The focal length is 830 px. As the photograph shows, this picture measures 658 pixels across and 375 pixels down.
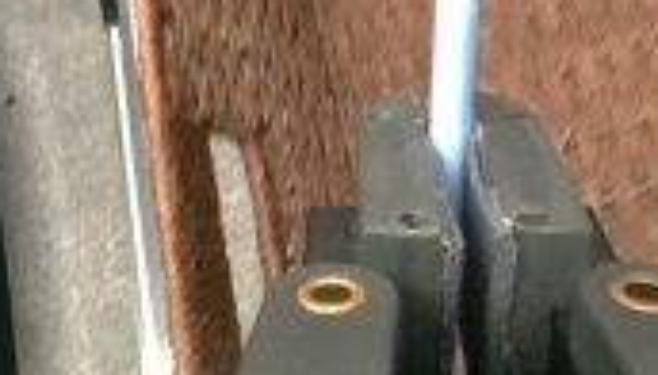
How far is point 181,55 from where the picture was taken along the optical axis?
9.65 inches

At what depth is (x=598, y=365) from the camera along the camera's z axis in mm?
68

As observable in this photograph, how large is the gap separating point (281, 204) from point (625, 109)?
0.398 ft

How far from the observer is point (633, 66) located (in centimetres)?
28.0

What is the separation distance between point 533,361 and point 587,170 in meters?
0.21

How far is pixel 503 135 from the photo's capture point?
0.316ft

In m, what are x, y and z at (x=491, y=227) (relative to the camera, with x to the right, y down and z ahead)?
(0.016, 0.004, 0.081)

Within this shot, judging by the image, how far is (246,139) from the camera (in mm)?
269

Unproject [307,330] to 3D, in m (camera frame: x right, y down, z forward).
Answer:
(-0.002, 0.012, 0.069)

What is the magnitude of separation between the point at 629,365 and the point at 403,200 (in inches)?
1.15

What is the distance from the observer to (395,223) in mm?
81

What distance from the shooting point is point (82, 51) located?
1.03m

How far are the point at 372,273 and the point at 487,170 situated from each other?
0.83 inches

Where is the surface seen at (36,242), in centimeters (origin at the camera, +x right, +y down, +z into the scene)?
(-34.7, 6.4, 100.9)

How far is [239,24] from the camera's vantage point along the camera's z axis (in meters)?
0.28

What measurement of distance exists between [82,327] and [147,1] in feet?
2.56

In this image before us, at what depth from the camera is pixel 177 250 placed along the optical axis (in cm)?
22.2
